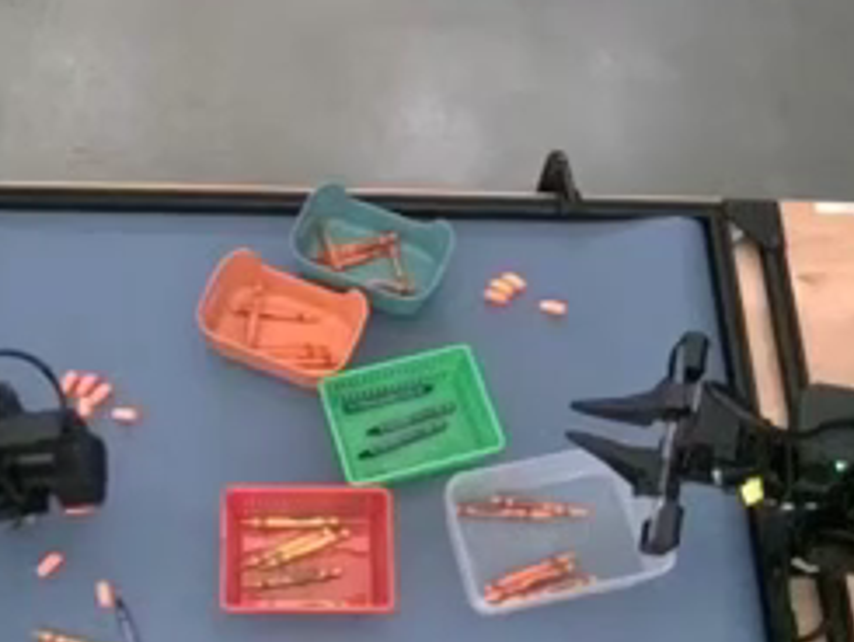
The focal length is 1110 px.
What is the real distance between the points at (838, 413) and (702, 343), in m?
0.130
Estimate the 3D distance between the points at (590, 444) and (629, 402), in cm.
4.7
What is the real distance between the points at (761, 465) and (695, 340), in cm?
11.3
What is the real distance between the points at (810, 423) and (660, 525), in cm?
13.3
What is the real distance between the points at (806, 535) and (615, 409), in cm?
19.9
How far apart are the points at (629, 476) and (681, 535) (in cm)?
7.8
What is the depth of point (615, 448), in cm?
90.2
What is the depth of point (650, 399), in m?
0.906
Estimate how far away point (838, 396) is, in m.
0.811
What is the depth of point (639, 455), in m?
0.892
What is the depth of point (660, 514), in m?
0.861
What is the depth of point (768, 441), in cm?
87.7
